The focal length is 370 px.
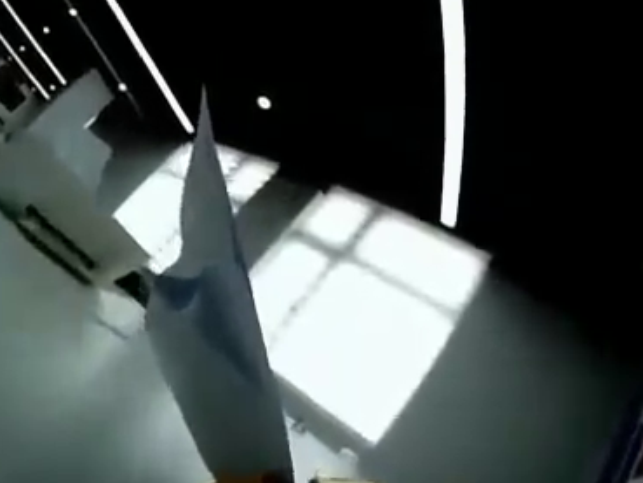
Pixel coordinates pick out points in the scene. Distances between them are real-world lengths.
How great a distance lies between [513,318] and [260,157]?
3134 millimetres

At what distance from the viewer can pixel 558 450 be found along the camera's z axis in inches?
70.82

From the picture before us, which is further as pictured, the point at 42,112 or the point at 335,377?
the point at 42,112

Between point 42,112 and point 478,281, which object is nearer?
point 478,281

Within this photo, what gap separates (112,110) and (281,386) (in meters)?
5.748

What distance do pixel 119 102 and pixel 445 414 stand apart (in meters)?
6.317

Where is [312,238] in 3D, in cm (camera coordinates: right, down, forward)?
(-7.7, -3.2, 335.1)

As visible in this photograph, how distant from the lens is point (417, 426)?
220.2 cm

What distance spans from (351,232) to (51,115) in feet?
14.886

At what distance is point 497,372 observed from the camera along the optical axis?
229.3 centimetres

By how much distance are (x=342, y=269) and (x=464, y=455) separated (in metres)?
1.768

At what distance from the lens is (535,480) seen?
1.723 m

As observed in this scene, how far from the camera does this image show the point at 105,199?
14.769 ft

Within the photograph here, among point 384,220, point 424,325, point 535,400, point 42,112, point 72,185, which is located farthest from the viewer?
point 42,112

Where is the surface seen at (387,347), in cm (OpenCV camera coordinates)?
(49.9, 76.7, 260.6)

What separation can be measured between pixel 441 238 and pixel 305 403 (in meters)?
1.786

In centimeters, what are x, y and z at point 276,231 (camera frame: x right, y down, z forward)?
(-42.6, -10.2, 348.4)

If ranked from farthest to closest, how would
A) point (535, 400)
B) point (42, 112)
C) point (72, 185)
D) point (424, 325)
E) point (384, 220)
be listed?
point (42, 112) → point (384, 220) → point (424, 325) → point (535, 400) → point (72, 185)

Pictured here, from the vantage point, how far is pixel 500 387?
221.1 centimetres

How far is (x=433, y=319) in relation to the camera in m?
2.669

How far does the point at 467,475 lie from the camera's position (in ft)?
6.224

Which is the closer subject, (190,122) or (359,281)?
(359,281)

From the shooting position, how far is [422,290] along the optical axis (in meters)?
2.842
